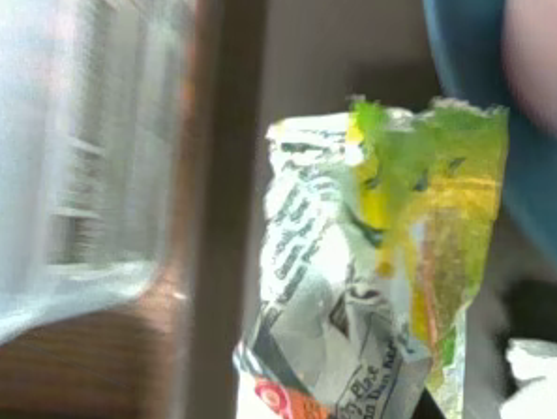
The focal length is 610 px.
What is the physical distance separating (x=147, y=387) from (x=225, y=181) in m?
0.064

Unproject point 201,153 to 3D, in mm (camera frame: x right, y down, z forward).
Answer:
(-22, -17, 185)

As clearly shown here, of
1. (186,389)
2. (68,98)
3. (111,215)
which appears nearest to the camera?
(68,98)

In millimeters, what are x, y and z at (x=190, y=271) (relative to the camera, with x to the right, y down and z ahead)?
(-25, 18, 184)

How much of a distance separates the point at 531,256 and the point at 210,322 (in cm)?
9.4

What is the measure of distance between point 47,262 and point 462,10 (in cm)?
10.0

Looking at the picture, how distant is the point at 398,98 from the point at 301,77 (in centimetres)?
3.0

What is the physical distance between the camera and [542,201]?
0.443ft

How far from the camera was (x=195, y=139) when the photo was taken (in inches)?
7.29

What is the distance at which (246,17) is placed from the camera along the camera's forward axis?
0.186m

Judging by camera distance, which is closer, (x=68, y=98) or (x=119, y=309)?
(x=68, y=98)

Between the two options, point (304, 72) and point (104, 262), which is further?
point (304, 72)

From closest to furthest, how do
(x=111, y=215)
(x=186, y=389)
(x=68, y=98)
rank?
(x=68, y=98) → (x=111, y=215) → (x=186, y=389)

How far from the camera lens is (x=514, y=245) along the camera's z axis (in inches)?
6.54

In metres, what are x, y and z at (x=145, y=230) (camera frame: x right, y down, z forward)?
(-0.033, 0.005, 0.164)

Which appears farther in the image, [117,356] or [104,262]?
[117,356]

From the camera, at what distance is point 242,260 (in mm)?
182

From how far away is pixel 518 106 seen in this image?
0.507 ft

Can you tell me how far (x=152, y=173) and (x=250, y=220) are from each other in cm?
3.2

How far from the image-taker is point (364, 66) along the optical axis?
179 millimetres

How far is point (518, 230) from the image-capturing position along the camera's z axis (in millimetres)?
166

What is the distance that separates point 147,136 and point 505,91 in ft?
0.301

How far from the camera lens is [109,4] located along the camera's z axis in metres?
0.136
